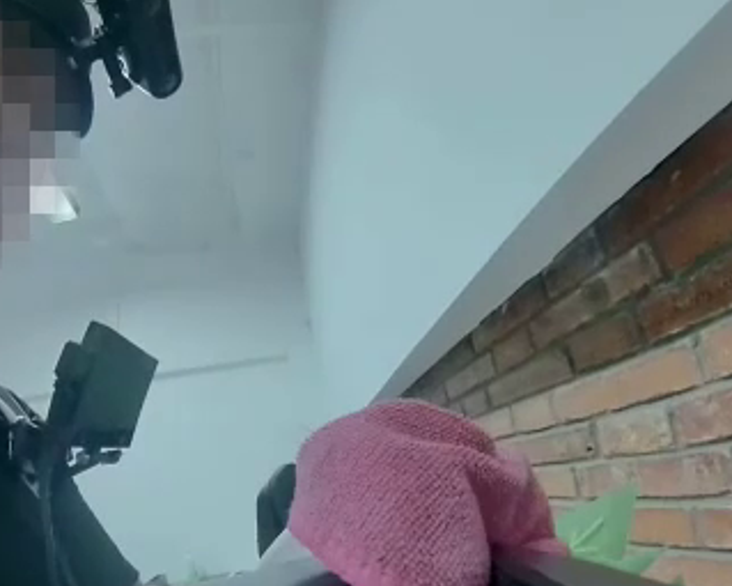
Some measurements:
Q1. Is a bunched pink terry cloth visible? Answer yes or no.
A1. Yes.

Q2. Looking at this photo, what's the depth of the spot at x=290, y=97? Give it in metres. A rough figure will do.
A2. About 1.97 m.

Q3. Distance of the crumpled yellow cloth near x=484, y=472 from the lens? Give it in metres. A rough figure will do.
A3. Crumpled yellow cloth not visible.

